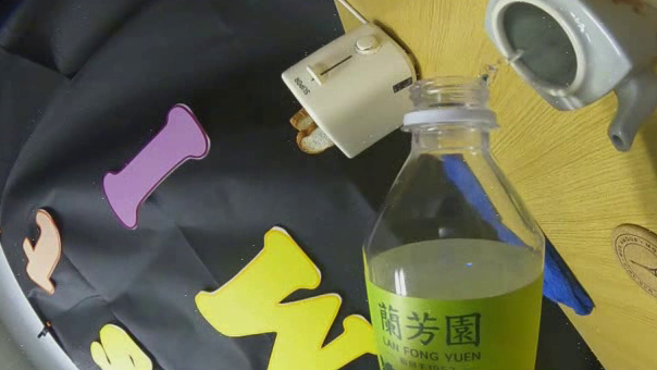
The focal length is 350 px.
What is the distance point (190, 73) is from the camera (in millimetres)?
678

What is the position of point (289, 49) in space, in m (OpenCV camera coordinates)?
(-0.098, -0.303, 0.651)

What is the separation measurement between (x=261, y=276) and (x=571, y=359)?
686mm

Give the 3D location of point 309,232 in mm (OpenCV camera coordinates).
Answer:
(-37, 97, 647)

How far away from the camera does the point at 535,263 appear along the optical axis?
86 millimetres

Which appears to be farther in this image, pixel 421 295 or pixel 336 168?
pixel 336 168

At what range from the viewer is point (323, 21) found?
0.63m

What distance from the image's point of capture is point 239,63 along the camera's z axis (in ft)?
2.19

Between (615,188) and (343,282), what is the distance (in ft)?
1.66

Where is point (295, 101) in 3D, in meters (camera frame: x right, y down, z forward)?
(-0.075, -0.187, 0.685)

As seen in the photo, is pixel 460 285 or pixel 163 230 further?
pixel 163 230

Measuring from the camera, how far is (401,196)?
102 millimetres

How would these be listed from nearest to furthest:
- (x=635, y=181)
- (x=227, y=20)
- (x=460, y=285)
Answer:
(x=460, y=285), (x=635, y=181), (x=227, y=20)

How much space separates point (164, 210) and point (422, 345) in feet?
2.48

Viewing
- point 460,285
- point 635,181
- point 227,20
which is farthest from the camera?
point 227,20

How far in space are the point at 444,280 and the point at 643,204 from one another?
21.4 centimetres

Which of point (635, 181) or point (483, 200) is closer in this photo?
point (483, 200)

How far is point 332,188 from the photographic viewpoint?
645 mm

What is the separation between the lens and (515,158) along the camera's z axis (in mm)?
352

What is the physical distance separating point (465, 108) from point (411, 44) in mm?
357

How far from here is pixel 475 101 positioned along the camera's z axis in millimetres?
100

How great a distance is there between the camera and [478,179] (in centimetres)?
9.5

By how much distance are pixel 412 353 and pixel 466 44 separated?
0.31 m
